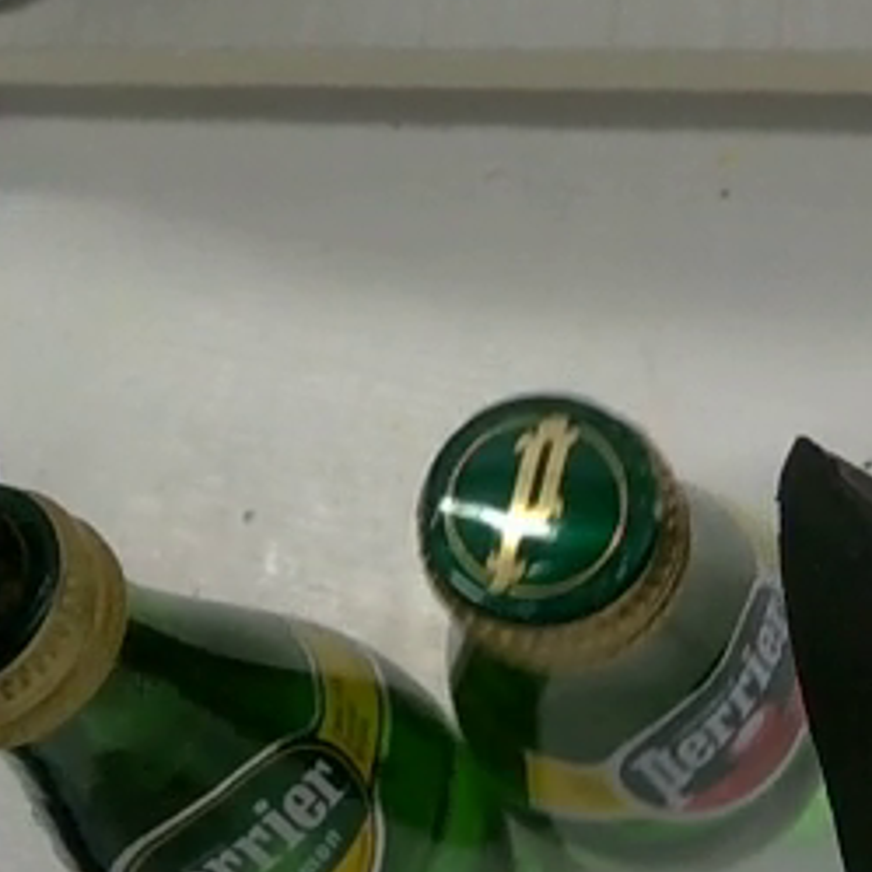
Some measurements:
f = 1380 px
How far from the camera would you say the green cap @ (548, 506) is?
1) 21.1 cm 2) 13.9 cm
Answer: 2
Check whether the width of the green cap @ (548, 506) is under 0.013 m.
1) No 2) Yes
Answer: 1
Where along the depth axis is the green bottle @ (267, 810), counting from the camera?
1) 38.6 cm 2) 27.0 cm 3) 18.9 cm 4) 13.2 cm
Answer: 3
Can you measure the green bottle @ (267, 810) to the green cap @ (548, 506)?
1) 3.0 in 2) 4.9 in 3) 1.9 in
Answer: 1
